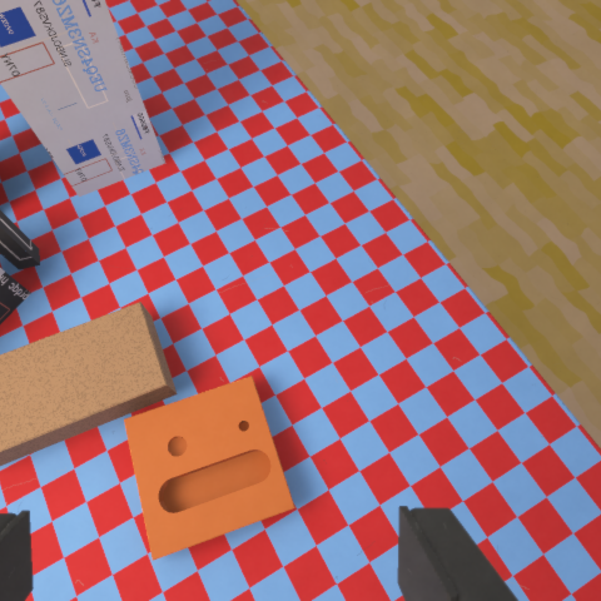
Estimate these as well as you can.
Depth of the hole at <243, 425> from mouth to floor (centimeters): 0.5 cm
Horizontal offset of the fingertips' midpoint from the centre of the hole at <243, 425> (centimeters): 5.1 cm
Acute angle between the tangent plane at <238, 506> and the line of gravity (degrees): 90°
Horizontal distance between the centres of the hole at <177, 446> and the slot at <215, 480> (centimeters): 2.9 cm
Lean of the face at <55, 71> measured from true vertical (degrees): 0°
